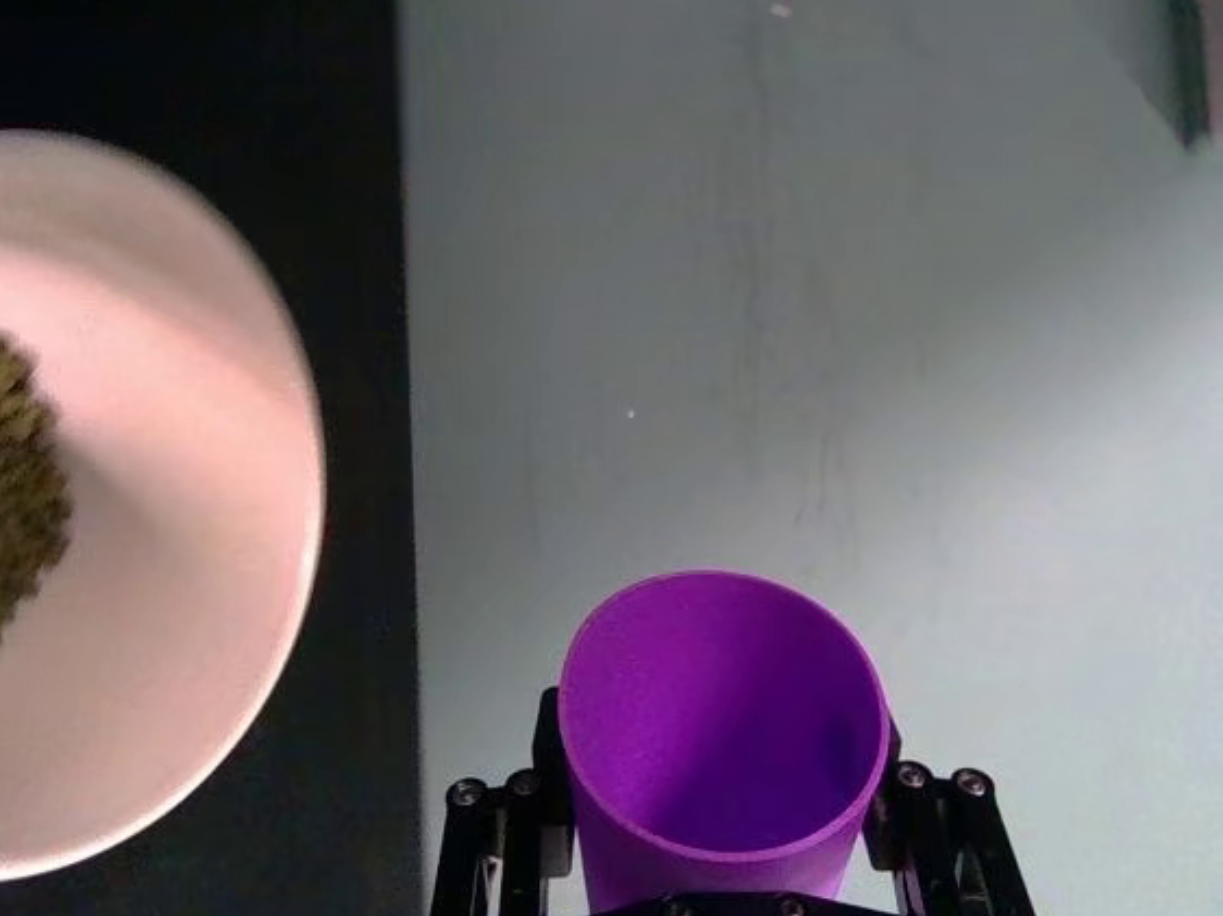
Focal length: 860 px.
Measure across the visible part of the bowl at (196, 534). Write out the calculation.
Actual span ≈ 13.2 cm
Edges: (141, 162), (141, 830)
Span in the image = 830 - 162 = 668 px
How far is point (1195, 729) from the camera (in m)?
0.623
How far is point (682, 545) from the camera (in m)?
0.704
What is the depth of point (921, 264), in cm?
67.3
